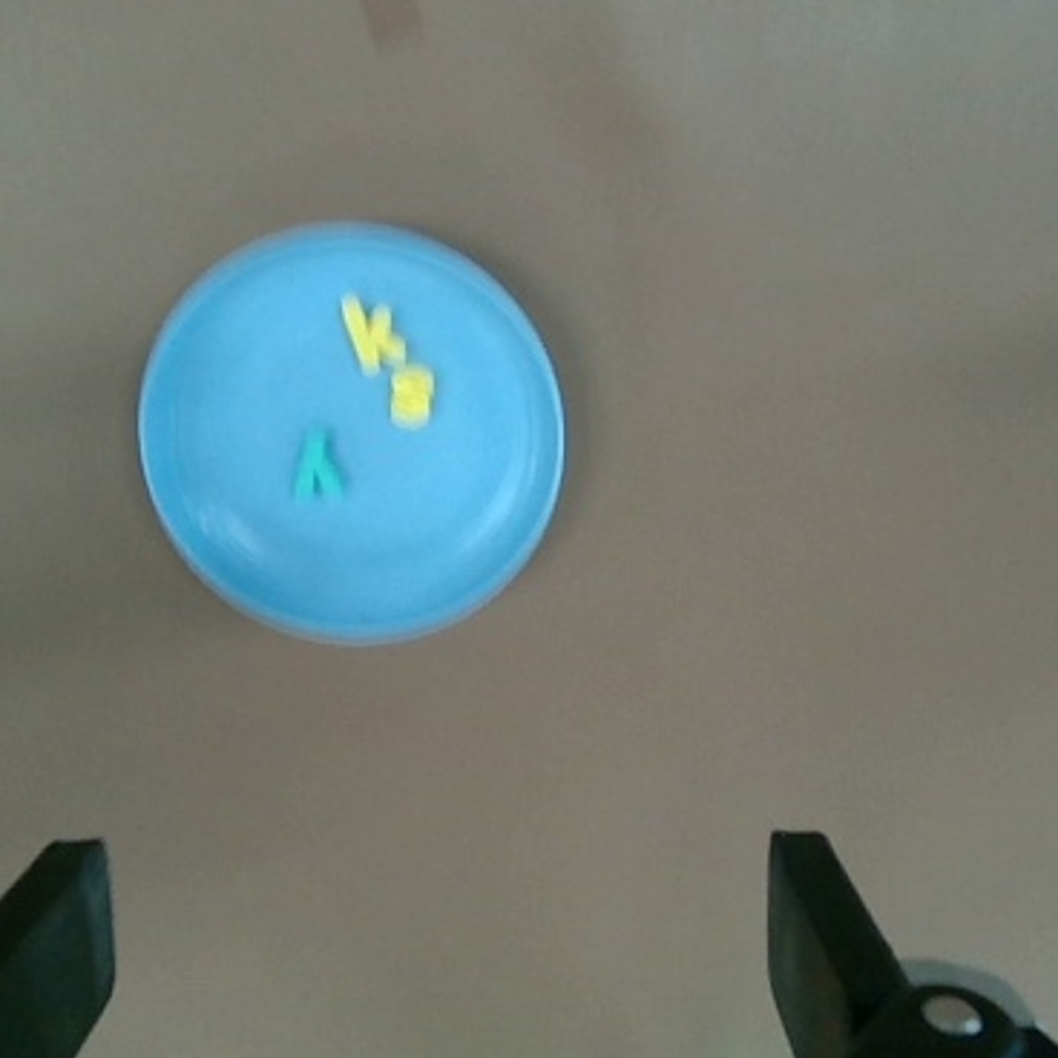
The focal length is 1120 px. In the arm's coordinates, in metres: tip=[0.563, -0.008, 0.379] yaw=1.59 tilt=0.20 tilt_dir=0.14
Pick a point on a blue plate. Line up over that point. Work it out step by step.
Blue plate: pixel (355, 507)
Going straight down, the gripper lands at: (473, 344)
Gap right in the picture ≈ -0.061 m
Gap up in the picture ≈ -0.080 m
Picture right, in the arm's axes = (cos(yaw), sin(yaw)) = (cos(1.59), sin(1.59)) = (-0.019, 1.000)
Picture up, in the arm's axes = (-sin(yaw), cos(yaw)) = (-1.000, -0.019)
Move = gap right × picture right + gap up × picture up = -0.061 × (-0.019, 1.000) + (-0.080) × (-1.000, -0.019) = (0.081, -0.059) m
Goal = tip + move = (0.563, -0.008) + (0.081, -0.059) = (0.644, -0.067) m
Distance to move = √(0.081² + (-0.059)²) = 0.100 m
Lined up before moving (within 0.02 m)? 0.100 ≥ 0.02, so no
